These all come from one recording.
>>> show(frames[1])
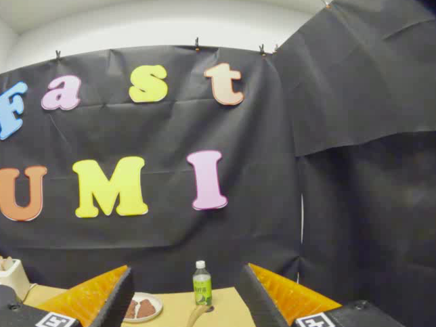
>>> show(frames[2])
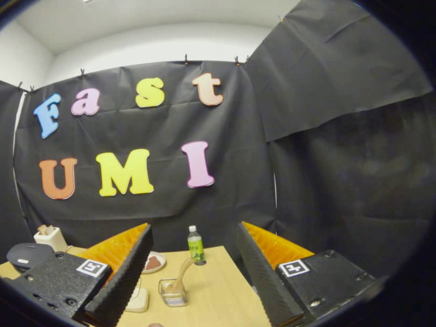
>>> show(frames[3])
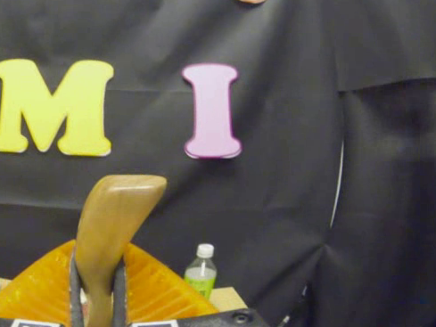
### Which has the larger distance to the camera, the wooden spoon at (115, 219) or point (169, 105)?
point (169, 105)

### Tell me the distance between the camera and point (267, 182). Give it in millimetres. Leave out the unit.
888

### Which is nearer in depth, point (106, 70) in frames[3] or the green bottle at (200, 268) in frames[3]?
green bottle at (200, 268) in frames[3]

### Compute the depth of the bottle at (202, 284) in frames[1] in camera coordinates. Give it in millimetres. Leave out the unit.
609

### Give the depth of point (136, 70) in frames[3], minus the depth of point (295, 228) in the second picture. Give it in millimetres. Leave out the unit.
-129

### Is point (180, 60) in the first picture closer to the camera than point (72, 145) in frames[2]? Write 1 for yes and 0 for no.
0

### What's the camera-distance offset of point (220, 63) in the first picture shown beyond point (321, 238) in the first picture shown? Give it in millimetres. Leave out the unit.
242

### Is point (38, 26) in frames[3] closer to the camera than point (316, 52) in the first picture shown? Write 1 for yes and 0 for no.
1

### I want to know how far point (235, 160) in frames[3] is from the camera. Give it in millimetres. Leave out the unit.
851

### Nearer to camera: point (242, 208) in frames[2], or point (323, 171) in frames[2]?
point (323, 171) in frames[2]

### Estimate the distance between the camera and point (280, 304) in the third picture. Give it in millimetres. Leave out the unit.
980

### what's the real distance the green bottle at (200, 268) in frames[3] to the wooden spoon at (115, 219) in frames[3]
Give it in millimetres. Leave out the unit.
460

